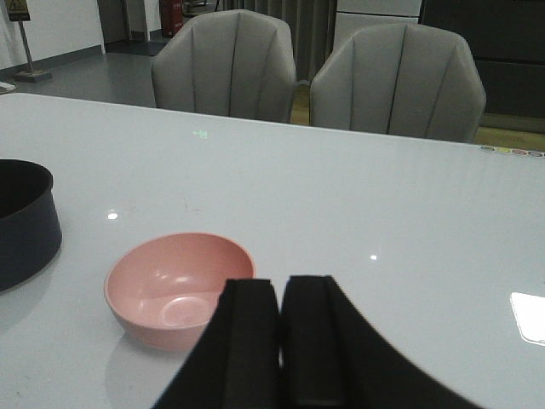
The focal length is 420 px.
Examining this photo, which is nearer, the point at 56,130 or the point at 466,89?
the point at 56,130

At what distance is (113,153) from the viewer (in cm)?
76.1

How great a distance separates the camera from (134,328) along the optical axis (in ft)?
1.138

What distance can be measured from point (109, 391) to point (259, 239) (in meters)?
0.248

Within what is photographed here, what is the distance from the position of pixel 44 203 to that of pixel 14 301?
0.340ft

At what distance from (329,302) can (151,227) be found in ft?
1.591

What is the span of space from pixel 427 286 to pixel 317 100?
836 millimetres

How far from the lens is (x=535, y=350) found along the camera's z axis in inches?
15.50

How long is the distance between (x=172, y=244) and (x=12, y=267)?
165 mm

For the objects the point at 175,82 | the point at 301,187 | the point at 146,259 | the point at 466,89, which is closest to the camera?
the point at 146,259

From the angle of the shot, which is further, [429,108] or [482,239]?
[429,108]

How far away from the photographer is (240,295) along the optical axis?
0.102 m

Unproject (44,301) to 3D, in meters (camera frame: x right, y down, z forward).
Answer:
(-0.231, 0.109, 0.433)

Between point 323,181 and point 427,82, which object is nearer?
point 323,181

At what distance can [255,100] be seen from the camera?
1.370 metres

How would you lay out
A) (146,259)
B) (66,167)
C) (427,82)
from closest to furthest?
(146,259) < (66,167) < (427,82)

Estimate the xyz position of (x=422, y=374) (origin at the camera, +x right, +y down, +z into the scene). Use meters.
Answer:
(0.027, 0.032, 0.074)

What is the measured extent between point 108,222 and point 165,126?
0.373 metres

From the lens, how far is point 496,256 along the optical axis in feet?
1.706

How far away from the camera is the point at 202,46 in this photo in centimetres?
137.0

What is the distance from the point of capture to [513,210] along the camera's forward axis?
0.620 m

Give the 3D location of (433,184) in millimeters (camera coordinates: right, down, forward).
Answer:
(266, -16, 685)

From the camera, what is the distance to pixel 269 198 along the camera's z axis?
63.4cm
